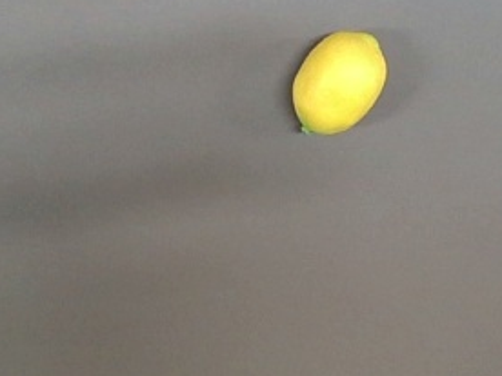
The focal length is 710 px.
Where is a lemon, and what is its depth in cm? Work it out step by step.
Pixel: (337, 86)
Opposite edges: (340, 31), (340, 131)
Size in the image = 131 - 31 = 100 px
Physical size ~ 7.6 cm
Distance = focal length * physical size / size in the image = 710 * 7.6 / 100 = 54.0 cm
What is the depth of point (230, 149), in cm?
58.5
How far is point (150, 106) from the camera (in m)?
0.577
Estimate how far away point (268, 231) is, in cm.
60.1
